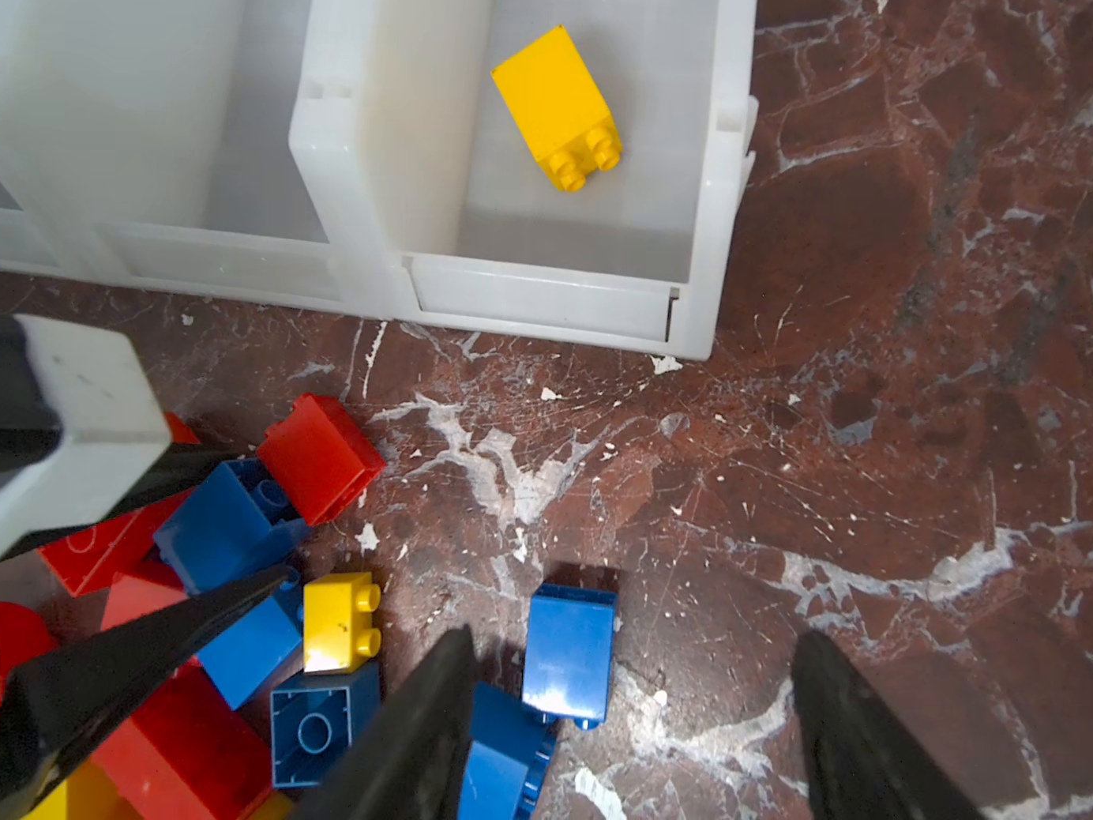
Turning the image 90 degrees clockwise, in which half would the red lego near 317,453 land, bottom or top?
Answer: Top
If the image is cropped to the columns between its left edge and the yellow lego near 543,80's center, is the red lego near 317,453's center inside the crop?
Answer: Yes
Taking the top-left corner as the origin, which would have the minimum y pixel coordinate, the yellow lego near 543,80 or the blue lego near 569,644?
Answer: The yellow lego
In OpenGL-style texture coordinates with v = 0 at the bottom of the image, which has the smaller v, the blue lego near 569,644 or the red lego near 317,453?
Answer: The blue lego
